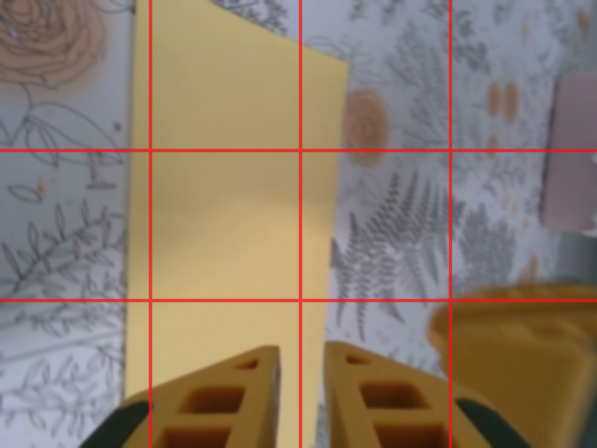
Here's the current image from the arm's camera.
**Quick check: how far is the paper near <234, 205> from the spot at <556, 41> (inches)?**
17.6 in

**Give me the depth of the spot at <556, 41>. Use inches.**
15.7 in

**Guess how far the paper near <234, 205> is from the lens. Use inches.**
5.7 in

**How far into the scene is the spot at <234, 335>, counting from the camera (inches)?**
5.9 in

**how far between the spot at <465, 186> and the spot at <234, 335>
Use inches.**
8.6 in

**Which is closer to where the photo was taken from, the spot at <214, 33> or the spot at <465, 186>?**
the spot at <214, 33>

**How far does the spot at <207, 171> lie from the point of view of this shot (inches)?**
5.3 in

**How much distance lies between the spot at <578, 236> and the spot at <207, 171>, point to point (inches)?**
24.5 in

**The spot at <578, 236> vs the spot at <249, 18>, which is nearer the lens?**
the spot at <249, 18>

